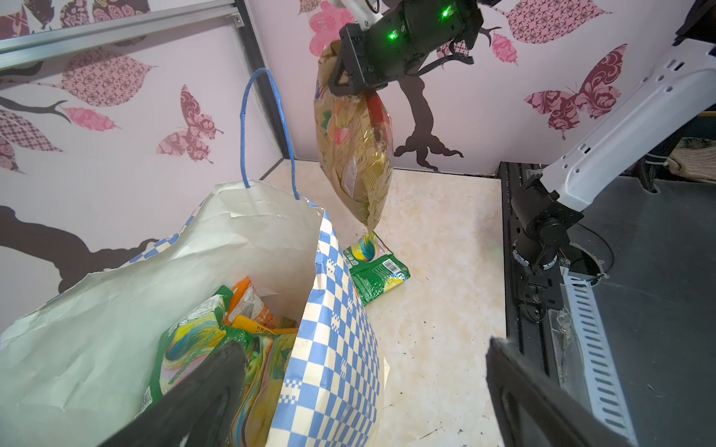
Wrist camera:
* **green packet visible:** yes
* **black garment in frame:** no
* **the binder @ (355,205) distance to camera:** not in frame
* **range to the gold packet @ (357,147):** 0.352 m
